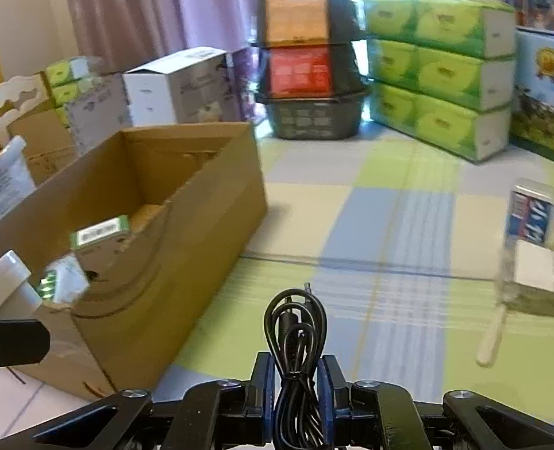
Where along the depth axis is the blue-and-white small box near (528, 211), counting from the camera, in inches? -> I'd estimate 15.6 in.
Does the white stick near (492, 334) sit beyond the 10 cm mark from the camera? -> Yes
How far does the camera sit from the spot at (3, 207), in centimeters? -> Around 109.9 cm.
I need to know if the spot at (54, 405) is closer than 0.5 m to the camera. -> Yes
